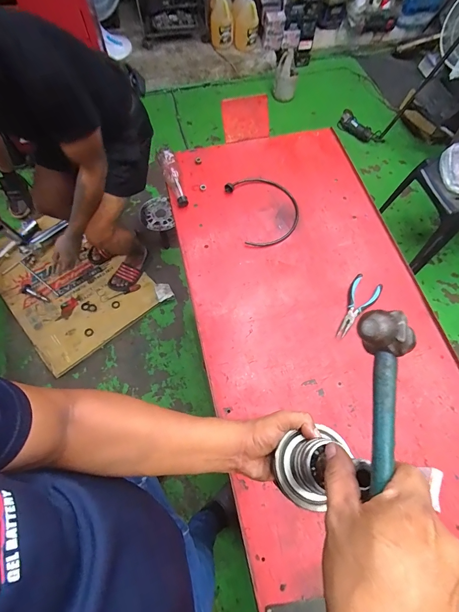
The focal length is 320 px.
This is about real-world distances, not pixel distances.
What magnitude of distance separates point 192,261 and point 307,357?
15.35 inches

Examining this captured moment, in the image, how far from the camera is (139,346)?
1435 millimetres

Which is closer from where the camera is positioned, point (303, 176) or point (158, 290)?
point (303, 176)

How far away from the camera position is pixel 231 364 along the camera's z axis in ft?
2.48

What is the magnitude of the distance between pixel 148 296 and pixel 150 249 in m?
0.26

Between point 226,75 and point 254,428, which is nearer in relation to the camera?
point 254,428

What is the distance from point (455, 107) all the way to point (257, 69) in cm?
122.5

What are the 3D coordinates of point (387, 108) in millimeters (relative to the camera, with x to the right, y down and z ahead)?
(1068, -1333, 2148)

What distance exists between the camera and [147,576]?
0.28 metres

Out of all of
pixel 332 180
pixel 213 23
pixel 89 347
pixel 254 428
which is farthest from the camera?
pixel 213 23

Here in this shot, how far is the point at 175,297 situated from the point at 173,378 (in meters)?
0.39

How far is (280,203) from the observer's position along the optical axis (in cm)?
93.7

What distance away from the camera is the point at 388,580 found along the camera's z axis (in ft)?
0.61

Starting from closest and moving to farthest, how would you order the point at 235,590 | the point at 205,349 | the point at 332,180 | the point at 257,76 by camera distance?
the point at 205,349 < the point at 332,180 < the point at 235,590 < the point at 257,76

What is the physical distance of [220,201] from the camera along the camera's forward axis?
0.95 m

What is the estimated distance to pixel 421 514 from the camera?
0.20 meters

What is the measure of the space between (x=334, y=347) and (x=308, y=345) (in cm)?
6.1

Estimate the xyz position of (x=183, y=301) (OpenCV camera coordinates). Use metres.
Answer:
(-0.220, -0.023, 1.522)

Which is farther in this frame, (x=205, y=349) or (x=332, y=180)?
(x=332, y=180)

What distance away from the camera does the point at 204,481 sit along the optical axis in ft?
4.04

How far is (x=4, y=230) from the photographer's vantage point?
44.39 inches

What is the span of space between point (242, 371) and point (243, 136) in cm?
76.5

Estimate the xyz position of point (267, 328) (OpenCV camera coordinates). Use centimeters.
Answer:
(9.6, 5.6, 79.1)
